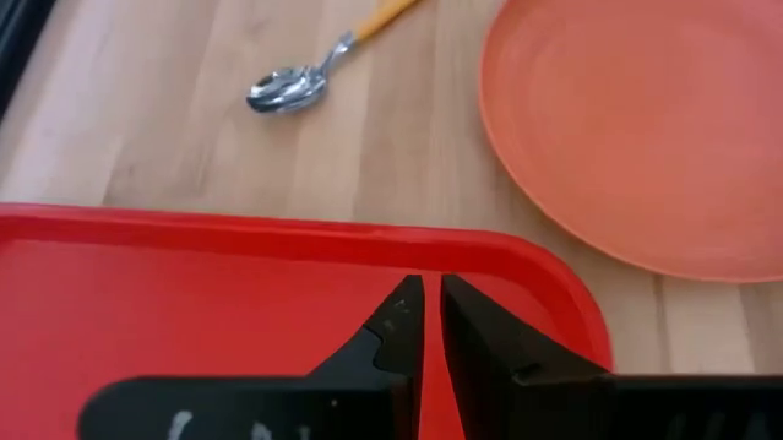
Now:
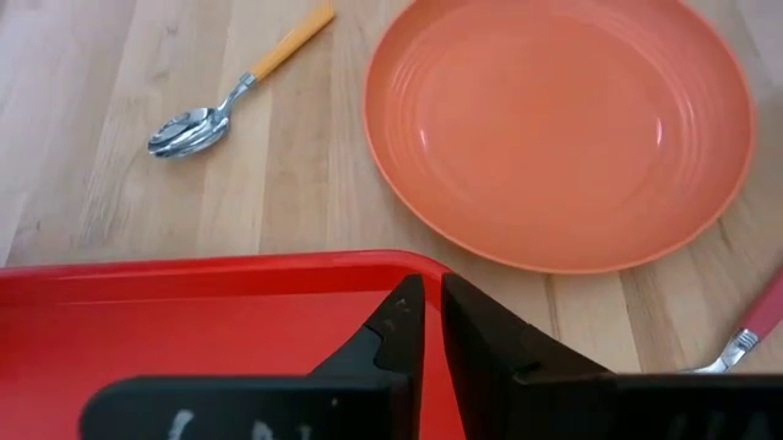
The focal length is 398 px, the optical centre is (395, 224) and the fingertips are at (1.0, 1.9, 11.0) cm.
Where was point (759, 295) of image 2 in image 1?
out of view
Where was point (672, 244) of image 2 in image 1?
out of view
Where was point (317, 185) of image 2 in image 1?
[417, 155]
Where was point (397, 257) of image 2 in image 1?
[497, 240]
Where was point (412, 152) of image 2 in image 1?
[521, 133]
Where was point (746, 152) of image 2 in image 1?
out of view
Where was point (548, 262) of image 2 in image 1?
[657, 262]
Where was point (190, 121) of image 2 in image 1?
[289, 78]
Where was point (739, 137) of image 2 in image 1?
out of view
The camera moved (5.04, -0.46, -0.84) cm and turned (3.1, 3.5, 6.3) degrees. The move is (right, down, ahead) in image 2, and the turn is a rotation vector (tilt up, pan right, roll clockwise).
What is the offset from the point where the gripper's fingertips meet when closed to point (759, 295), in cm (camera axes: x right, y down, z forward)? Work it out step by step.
Match in image 1: out of view, so can't triangulate
Depth by eye ≈ 24.2 cm
Right of the camera ≈ 22.4 cm
Down from the camera ≈ 4.4 cm
From the fingertips = (right, down, depth) - fingertips = (22.4, 4.4, 24.2) - (1.0, 1.9, 11.0) = (21.4, 2.5, 13.2) cm
Between the fingers? no
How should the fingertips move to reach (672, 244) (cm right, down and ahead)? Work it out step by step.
Match in image 1: out of view, so can't triangulate
Depth by eye ≈ 22.8 cm
Right of the camera ≈ 16.1 cm
Down from the camera ≈ 1.2 cm
From the fingertips = (right, down, depth) - fingertips = (16.1, 1.2, 22.8) - (1.0, 1.9, 11.0) = (15.1, -0.7, 11.8) cm
Between the fingers? no
